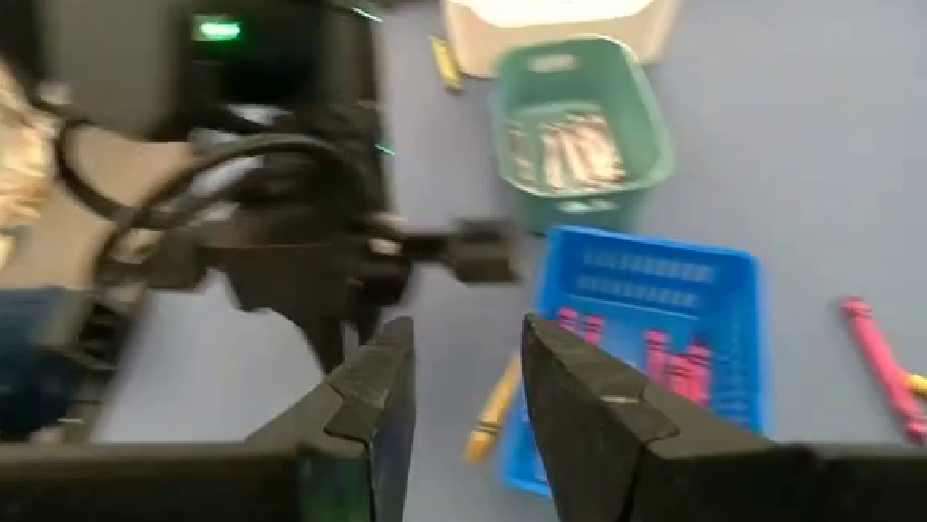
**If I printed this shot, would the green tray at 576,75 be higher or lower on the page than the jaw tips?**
higher

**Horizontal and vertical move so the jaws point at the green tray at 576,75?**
right: 0.117 metres, then up: 0.051 metres

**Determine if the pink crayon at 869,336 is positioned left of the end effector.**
no

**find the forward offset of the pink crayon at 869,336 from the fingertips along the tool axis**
approx. 0.163 metres

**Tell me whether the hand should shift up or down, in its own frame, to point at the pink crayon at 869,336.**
down

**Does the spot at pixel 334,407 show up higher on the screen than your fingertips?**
no

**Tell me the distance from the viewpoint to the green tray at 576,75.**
approx. 0.415 metres

